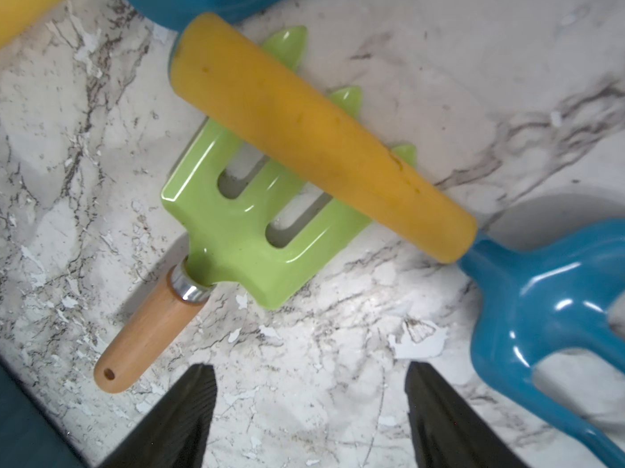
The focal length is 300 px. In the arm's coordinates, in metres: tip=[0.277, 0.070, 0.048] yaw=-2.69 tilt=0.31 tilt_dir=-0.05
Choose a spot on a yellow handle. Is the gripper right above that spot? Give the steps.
Yellow handle: pixel (316, 143)
Going straight down, the gripper lands at: (328, 304)
Offset right in the picture: about 0.001 m
Offset up in the picture: about 0.070 m
Picture right, in the arm's axes = (cos(yaw), sin(yaw)) = (cos(-2.69), sin(-2.69)) = (-0.900, -0.436)
Picture up, in the arm's axes = (-sin(yaw), cos(yaw)) = (0.436, -0.900)
Move = offset right * picture right + offset up * picture up = 0.001 * (-0.900, -0.436) + 0.070 * (0.436, -0.900) = (0.030, -0.063) m
Target = tip + move = (0.277, 0.070) + (0.030, -0.063) = (0.307, 0.007) m
Distance to move = sqrt(0.030^2 + (-0.063)^2) = 0.070 m
Lined up (within 0.02 m)? 0.070 >= 0.02, so no
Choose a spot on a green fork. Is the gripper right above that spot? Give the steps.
Green fork: pixel (241, 232)
Going straight down, the gripper lands at: (328, 304)
Offset right in the picture: about -0.037 m
Offset up in the picture: about 0.032 m
Picture right, in the arm's axes = (cos(yaw), sin(yaw)) = (cos(-2.69), sin(-2.69)) = (-0.900, -0.436)
Picture up, in the arm's axes = (-sin(yaw), cos(yaw)) = (0.436, -0.900)
Move = offset right * picture right + offset up * picture up = -0.037 * (-0.900, -0.436) + 0.032 * (0.436, -0.900) = (0.047, -0.013) m
Target = tip + move = (0.277, 0.070) + (0.047, -0.013) = (0.324, 0.057) m
Distance to move = sqrt(0.047^2 + (-0.013)^2) = 0.049 m
Lined up (within 0.02 m)? 0.049 >= 0.02, so no
